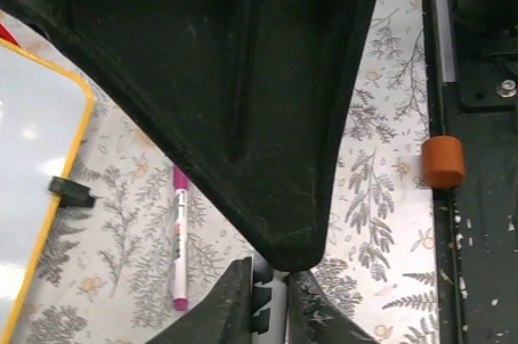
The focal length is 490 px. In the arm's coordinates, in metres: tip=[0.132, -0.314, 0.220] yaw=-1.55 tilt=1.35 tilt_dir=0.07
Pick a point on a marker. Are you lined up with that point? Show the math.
Marker: pixel (268, 294)
Spot straight below the gripper: (269, 273)
Error right in the image ≈ 0.005 m
Error up in the image ≈ -0.014 m
Image right, in the arm's axes = (cos(yaw), sin(yaw)) = (cos(-1.55), sin(-1.55)) = (0.021, -1.000)
Image up, in the arm's axes = (-sin(yaw), cos(yaw)) = (1.000, 0.021)
Move = error right * image right + error up * image up = 0.005 * (0.021, -1.000) + (-0.014) * (1.000, 0.021) = (-0.014, -0.005) m
Target = tip + move = (0.132, -0.314) + (-0.014, -0.005) = (0.118, -0.319) m
Distance to move = sqrt((-0.014)^2 + (-0.005)^2) = 0.015 m
Lined up (within 0.02 m)? 0.015 < 0.02, so yes
